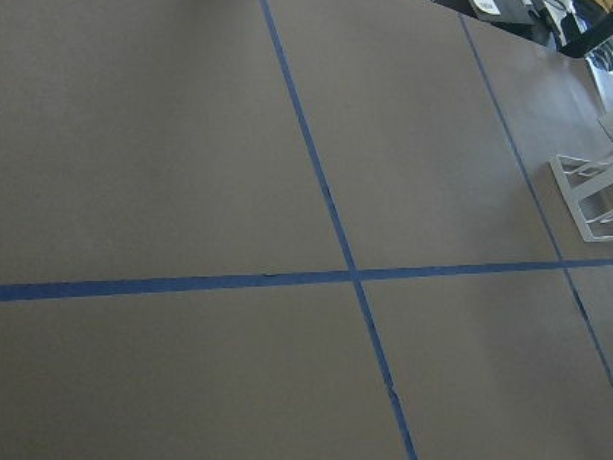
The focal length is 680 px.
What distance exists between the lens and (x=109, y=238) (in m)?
0.454

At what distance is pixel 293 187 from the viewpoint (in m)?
0.593

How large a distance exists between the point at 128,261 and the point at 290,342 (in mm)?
138

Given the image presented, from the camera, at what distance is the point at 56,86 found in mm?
479

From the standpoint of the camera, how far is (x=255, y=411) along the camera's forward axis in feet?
1.531

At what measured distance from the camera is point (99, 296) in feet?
1.412

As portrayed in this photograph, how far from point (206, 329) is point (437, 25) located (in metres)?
0.627

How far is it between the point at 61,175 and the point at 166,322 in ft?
0.392

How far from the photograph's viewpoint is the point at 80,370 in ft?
1.316

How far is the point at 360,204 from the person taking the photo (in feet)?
2.117

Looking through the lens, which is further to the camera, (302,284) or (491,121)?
(491,121)

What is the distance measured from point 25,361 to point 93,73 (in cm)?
22.7

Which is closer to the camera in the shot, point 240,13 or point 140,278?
point 140,278

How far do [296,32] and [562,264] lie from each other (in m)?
0.450

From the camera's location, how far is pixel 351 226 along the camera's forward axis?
62.1 centimetres

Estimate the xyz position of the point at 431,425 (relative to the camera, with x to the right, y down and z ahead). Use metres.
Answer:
(0.107, 0.168, 0.574)

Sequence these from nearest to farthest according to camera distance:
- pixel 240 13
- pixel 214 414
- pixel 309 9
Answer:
pixel 214 414, pixel 240 13, pixel 309 9

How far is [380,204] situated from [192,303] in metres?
0.258

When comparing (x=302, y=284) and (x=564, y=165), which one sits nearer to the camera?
(x=302, y=284)

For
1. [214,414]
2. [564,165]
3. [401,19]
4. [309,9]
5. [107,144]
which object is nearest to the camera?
[214,414]

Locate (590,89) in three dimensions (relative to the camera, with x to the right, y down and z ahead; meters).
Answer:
(0.518, -0.256, 1.233)

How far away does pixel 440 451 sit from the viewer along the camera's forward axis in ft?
1.859

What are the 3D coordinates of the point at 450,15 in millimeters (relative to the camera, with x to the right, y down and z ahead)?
(207, -308, 975)
